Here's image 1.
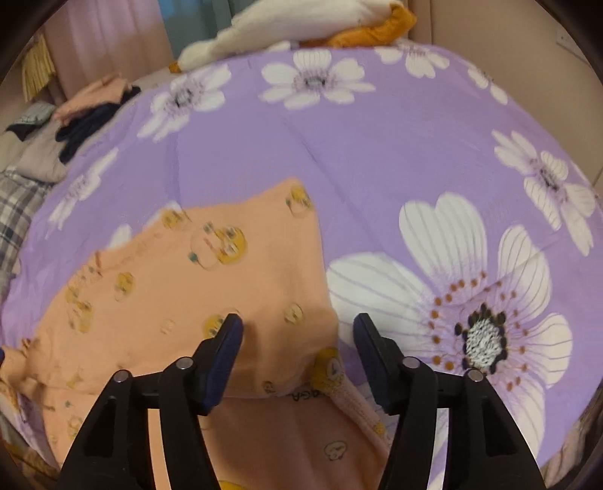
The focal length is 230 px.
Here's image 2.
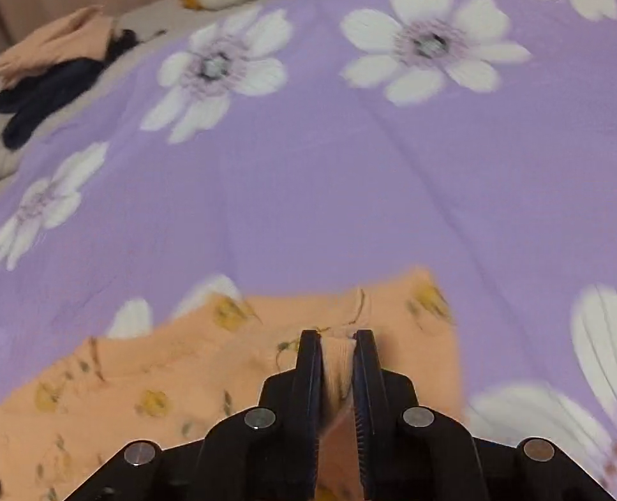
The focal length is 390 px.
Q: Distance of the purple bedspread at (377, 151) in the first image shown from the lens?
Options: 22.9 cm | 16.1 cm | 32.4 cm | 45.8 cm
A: 22.9 cm
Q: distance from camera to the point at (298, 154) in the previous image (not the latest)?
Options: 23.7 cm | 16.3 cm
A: 23.7 cm
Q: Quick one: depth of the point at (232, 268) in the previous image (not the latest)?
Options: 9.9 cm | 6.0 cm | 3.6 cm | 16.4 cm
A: 16.4 cm
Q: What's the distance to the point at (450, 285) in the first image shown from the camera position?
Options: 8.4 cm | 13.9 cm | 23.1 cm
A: 13.9 cm
